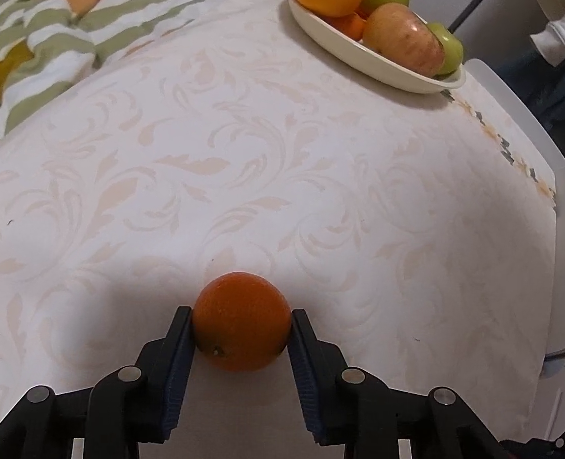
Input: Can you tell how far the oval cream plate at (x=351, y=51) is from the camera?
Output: That's 20.7 centimetres.
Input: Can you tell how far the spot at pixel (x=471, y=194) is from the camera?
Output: That's 22.0 centimetres.
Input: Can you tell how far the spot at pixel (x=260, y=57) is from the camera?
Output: That's 21.0 centimetres.
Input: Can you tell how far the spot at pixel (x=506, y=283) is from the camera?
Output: That's 19.5 centimetres.
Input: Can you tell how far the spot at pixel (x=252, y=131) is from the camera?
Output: That's 17.6 centimetres.
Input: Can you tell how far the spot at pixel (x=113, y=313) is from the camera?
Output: That's 11.5 centimetres.
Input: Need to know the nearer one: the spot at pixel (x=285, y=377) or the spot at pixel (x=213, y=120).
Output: The spot at pixel (x=285, y=377), I think.
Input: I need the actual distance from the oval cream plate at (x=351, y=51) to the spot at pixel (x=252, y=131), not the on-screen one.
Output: ~11.1 centimetres
